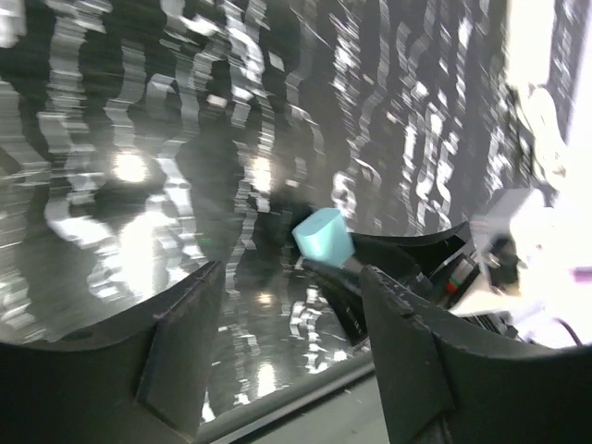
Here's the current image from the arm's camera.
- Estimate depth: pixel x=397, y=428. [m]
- about 0.098 metres
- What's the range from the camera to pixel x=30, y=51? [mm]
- about 187 millimetres
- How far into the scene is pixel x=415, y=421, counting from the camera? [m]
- about 0.083 metres
